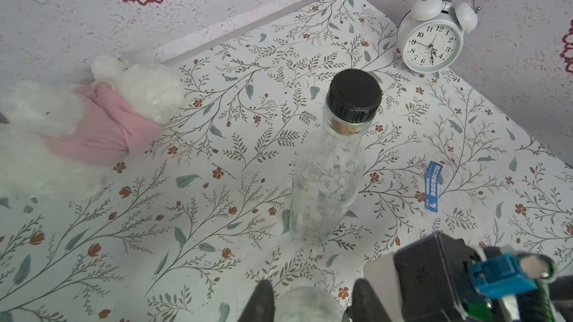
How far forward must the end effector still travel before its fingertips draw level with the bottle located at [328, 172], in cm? 10.0 centimetres
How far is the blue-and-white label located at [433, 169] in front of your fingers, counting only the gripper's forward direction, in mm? 297 millimetres
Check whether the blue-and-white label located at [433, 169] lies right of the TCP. yes
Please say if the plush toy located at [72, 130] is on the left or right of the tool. left
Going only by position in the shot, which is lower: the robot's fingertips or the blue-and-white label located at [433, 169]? the robot's fingertips
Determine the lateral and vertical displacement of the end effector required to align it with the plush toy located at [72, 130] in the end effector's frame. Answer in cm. 25.8 centimetres left, 2.1 centimetres down
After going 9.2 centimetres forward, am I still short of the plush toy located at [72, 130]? yes
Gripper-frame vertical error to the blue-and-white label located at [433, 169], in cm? 13.3 centimetres down
